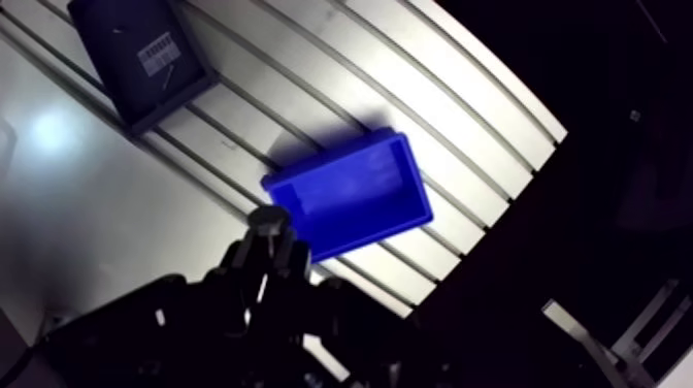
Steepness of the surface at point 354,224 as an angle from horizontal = 80°
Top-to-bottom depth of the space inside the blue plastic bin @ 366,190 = 3 inches
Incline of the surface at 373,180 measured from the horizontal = 1°
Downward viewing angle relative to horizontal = 72°
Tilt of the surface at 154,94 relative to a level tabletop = 2°
